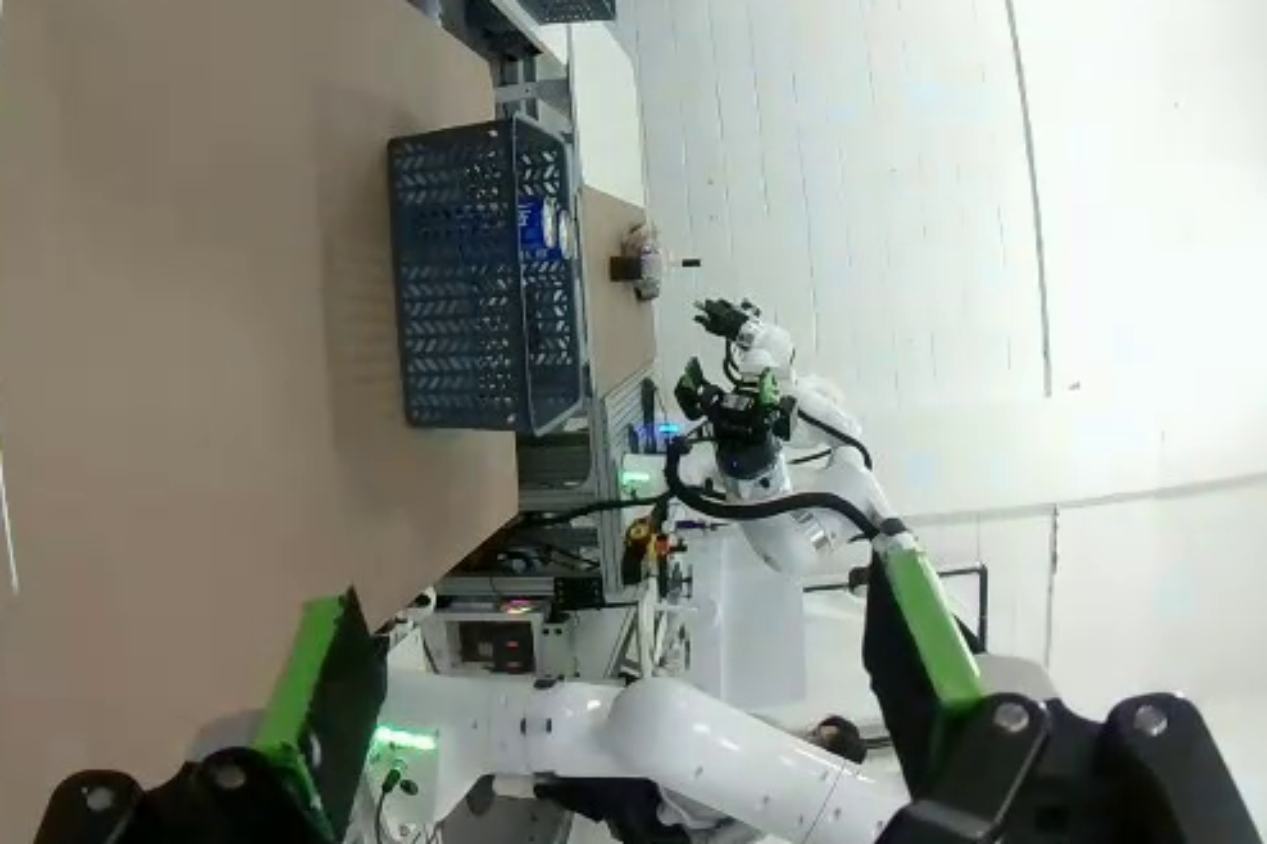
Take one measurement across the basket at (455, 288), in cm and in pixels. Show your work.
Physical size ≈ 28.4 cm
Opposite edges: (476, 124), (496, 428)
Size in the image = √((496 - 476)² + (428 - 124)²) = 305 px
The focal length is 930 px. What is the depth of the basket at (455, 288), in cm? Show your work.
Distance from the camera = focal length × physical size / size in the image = 930 × 28.4 / 305 = 86.6 cm
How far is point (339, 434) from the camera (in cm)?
73.6
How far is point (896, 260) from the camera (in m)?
3.977
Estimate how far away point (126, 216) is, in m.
0.482
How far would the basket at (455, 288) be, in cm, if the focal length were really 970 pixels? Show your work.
Distance from the camera = focal length × physical size / size in the image = 970 × 28.4 / 305 = 90.3 cm
